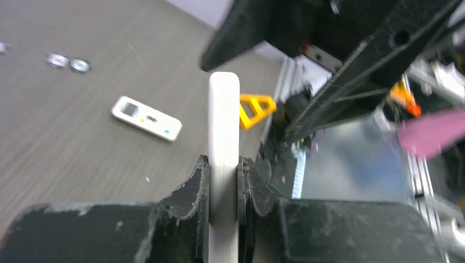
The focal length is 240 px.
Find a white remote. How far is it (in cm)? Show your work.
Pixel: (131, 112)
Edges: (114, 104), (179, 132)
Span in the image = sqrt((179 - 114)**2 + (132 - 104)**2) = 71 px
Real span ~ 13.6 cm
Depth = focal length * real span / span in the image = 240 * 13.6 / 71 = 46.0 cm
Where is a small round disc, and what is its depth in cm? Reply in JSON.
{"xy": [57, 59], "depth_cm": 48.7}
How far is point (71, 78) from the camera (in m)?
0.479
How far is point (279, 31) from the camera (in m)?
0.208
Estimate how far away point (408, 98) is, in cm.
89.8
